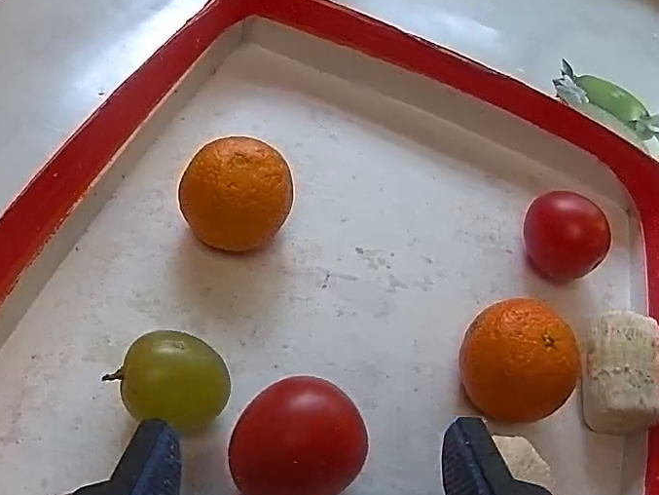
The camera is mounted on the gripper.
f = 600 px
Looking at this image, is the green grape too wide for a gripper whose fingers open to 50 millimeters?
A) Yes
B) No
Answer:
B
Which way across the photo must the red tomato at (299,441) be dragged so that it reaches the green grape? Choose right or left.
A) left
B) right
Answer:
A
